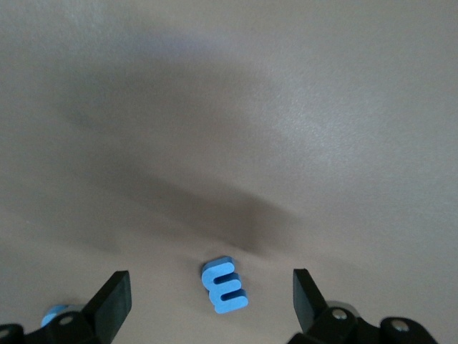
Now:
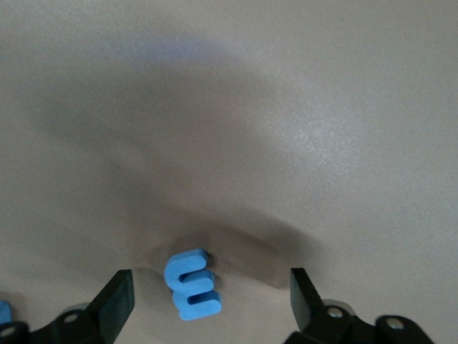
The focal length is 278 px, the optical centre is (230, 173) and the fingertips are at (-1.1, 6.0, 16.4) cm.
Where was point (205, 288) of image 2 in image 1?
[234, 287]
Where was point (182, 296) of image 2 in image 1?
[216, 294]
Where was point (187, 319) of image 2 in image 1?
[221, 313]
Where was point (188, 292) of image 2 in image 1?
[221, 291]
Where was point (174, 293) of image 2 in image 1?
[210, 293]
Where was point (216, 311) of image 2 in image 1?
[244, 305]
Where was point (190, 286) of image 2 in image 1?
[223, 286]
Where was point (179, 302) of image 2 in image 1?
[215, 300]
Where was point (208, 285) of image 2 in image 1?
[236, 285]
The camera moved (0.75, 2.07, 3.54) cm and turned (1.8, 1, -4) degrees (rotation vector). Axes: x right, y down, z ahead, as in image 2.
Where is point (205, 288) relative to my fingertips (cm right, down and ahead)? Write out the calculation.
In image 1: (234, 287)
Lens distortion: small
Corrected for the turn = (234, 287) rotated by (-1.8, -1, 4) degrees = (221, 297)
Disparity in x = 221 - 205 = 16 px
Pixels from centre = 221 - 230 = -9 px
Depth = (focal length * move right - pixels from centre * move ahead) / disparity = (278 * 0.75 - (-9) * 3.54) / 16 = (208.5 - (-31.86)) / 16 = 240.36 / 16 = 15.0 cm
Right of the camera = (x - centre x) * depth / focal length = (205 - 230) * 15.0 / 278 = -1.3 cm
Down from the camera = (y - centre y) * depth / focal length = (288 - 173) * 15.0 / 278 = 6.2 cm
Offset = (right, down, depth) - fingertips = (-1.3, 6.2, 15.0) - (-1.1, 6.0, 16.4) = (-0.2, 0.2, -1.4) cm
If I closed now, would that point be between the fingertips? yes
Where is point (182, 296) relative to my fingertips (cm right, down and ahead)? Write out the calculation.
In image 1: (216, 294)
Lens distortion: small
Corrected for the turn = (216, 294) rotated by (-1.8, -1, 4) degrees = (202, 303)
Disparity in x = 202 - 182 = 20 px
Pixels from centre = 202 - 230 = -28 px
Depth = (focal length * move right - pixels from centre * move ahead) / disparity = (278 * 0.75 - (-28) * 3.54) / 20 = (208.5 - (-99.12)) / 20 = 307.62 / 20 = 15.4 cm
Right of the camera = (x - centre x) * depth / focal length = (182 - 230) * 15.4 / 278 = -2.7 cm
Down from the camera = (y - centre y) * depth / focal length = (296 - 173) * 15.4 / 278 = 6.8 cm
Offset = (right, down, depth) - fingertips = (-2.7, 6.8, 15.4) - (-1.1, 6.0, 16.4) = (-1.6, 0.8, -1.0) cm
If I closed now, would that point be between the fingertips? yes
